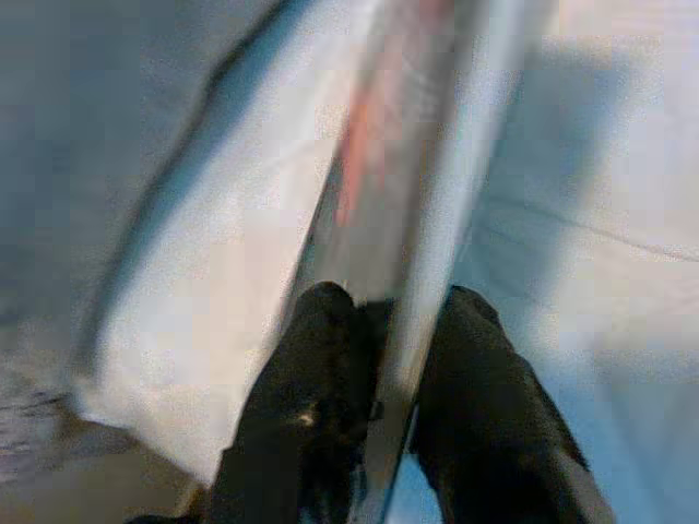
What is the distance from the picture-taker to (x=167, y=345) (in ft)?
0.848

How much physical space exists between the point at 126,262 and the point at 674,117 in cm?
30.1

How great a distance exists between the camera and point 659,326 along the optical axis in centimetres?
14.4

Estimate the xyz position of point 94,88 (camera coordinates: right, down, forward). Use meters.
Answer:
(-0.133, -0.088, 0.233)

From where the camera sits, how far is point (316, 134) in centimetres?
24.3

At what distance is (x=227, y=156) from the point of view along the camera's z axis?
27.4cm

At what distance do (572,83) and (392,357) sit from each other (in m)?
0.165

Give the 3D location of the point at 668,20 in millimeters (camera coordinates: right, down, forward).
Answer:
(124, -92, 174)

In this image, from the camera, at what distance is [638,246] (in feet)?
0.507

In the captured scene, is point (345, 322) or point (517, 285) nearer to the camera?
point (345, 322)

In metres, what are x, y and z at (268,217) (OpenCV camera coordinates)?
(-0.044, -0.022, 0.243)

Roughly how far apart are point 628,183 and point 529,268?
0.151ft

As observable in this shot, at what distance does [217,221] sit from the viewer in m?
0.262

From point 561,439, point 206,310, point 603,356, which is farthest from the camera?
point 206,310

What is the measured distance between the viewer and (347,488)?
2.48 inches

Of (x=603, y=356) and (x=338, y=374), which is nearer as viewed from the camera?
(x=338, y=374)

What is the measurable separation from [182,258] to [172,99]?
0.310ft

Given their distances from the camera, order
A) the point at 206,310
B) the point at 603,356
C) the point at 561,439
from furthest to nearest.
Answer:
the point at 206,310, the point at 603,356, the point at 561,439

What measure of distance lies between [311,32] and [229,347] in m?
0.193

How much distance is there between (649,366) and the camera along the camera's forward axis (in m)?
0.143

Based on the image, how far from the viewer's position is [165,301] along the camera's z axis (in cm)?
26.7

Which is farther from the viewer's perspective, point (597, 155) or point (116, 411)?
point (116, 411)

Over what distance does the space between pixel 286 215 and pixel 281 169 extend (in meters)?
0.030
